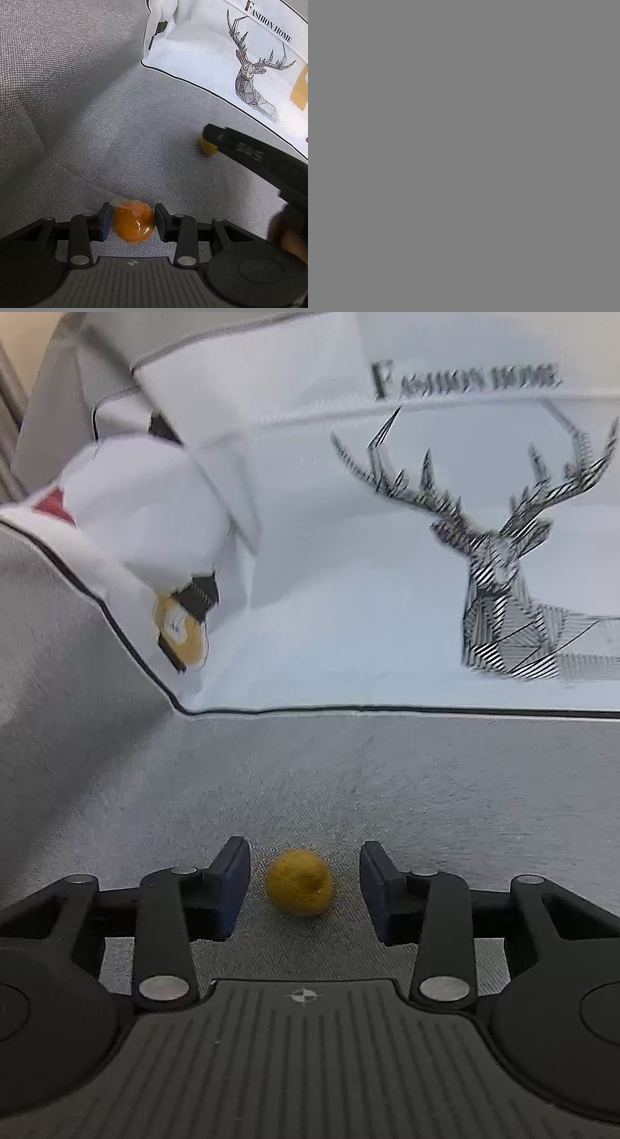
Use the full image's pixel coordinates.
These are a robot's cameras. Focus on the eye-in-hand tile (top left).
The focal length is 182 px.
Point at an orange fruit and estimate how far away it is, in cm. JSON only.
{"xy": [133, 223], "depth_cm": 13.1}
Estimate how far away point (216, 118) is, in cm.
25.1
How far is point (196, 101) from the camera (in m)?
0.26
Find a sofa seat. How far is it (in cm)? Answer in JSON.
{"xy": [95, 137], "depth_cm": 20.1}
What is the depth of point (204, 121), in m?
0.24
